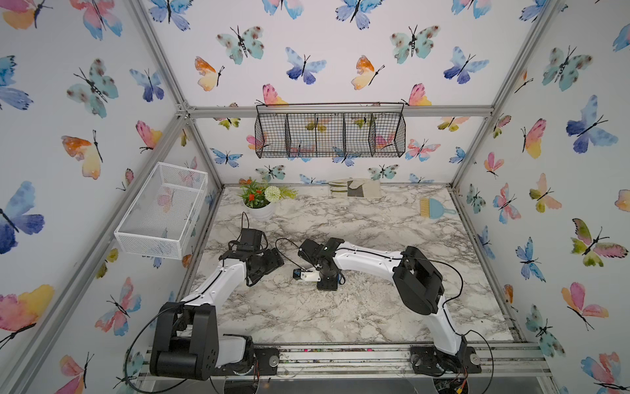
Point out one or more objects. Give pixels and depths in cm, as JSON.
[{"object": "potted plant white pot", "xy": [266, 212], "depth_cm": 104.7}, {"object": "work glove beige grey", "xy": [366, 187], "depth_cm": 122.5}, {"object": "aluminium rail front", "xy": [395, 358], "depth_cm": 76.6}]
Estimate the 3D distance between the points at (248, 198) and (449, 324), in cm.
78.5
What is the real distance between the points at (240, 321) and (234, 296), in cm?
9.2
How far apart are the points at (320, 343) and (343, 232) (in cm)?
43.4
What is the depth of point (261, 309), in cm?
85.9
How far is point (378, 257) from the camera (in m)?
0.576
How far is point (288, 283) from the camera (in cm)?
91.6
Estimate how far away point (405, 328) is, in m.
0.818
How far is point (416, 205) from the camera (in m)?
1.161
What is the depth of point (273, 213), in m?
1.112
